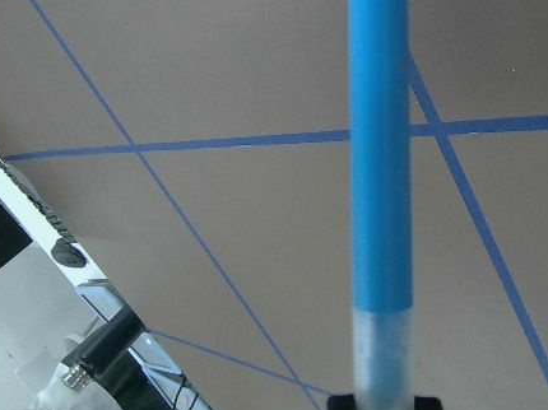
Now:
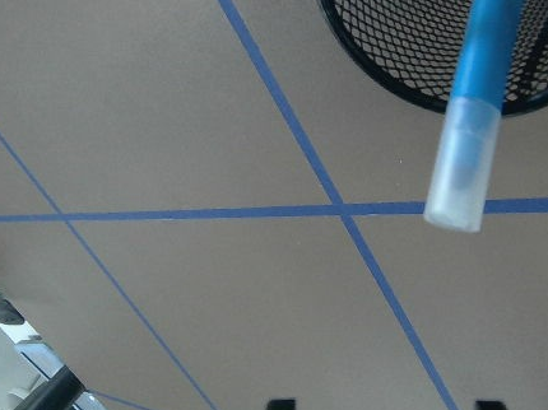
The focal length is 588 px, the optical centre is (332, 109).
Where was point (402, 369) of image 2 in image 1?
[486, 306]
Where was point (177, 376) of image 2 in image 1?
[241, 314]
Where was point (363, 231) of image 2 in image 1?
[460, 152]
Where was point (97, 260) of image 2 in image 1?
[167, 193]
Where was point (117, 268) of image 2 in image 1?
[187, 201]
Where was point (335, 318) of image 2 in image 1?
[417, 251]
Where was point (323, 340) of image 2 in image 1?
hidden
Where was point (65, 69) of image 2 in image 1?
out of view
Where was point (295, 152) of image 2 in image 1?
hidden
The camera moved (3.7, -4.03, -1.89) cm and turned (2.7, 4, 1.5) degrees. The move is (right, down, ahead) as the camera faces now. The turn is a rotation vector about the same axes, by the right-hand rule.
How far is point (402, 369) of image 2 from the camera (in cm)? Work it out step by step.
Same point in image 1: (486, 306)
Lens distortion: small
Without the rotation = (486, 306) rotated by (-2.7, -4, -1.5) degrees = (450, 330)
Parallax in x = 450 − 402 = 48 px
Pixels from centre = 450 − 332 = 118 px
Depth = (focal length × move right − pixels from centre × move ahead) ÷ parallax = (588 × 3.7 − 118 × (-1.89)) ÷ 48 = (2175.6 − (-223.02)) ÷ 48 = 2398.62 ÷ 48 = 50.0 cm
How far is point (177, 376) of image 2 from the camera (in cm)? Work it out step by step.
Same point in image 1: (241, 314)
Lens distortion: small
Without the rotation = (241, 314) rotated by (-2.7, -4, -1.5) degrees = (202, 352)
Parallax in x = 202 − 177 = 25 px
Pixels from centre = 202 − 332 = -130 px
Depth = (focal length × move right − pixels from centre × move ahead) ÷ parallax = (588 × 3.7 − (-130) × (-1.89)) ÷ 25 = (2175.6 − 245.7) ÷ 25 = 1929.9 ÷ 25 = 77.2 cm
